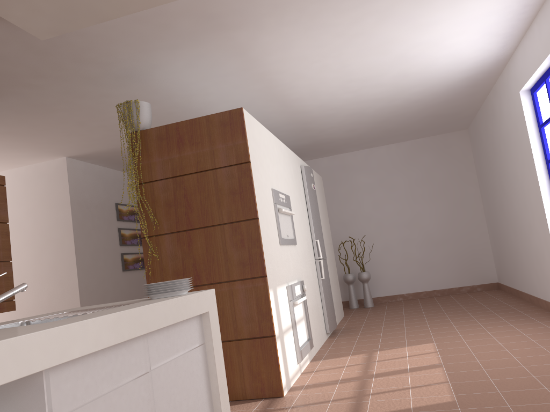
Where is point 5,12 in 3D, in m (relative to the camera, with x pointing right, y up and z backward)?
(-1.39, 1.00, -2.46)

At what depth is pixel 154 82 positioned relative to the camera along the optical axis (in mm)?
3948

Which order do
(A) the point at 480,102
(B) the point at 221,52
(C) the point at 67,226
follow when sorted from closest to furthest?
1. (B) the point at 221,52
2. (C) the point at 67,226
3. (A) the point at 480,102

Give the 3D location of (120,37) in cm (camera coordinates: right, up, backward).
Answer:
(-102, 112, -315)

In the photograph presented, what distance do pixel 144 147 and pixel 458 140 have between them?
5.55 metres

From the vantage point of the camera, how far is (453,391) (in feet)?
9.05

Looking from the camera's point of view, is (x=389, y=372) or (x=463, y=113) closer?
(x=389, y=372)

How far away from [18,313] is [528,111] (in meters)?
6.02

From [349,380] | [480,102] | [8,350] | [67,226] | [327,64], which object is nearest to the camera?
[8,350]

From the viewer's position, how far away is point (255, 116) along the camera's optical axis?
206 inches

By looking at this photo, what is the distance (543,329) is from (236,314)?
2650 millimetres

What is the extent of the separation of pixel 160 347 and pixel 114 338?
37cm

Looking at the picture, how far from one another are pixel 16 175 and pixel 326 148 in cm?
428

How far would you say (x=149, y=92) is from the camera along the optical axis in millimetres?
4148

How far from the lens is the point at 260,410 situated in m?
2.93

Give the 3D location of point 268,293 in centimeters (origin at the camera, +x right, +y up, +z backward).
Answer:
(-4, -59, -322)

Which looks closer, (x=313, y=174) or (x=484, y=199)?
(x=313, y=174)

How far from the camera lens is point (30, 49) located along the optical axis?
10.3 ft

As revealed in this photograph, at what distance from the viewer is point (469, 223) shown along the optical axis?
7349 millimetres

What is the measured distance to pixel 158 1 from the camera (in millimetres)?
2569

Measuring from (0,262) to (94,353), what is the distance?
315cm

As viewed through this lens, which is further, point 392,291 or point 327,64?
point 392,291

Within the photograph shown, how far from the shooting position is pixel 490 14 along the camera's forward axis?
3617mm
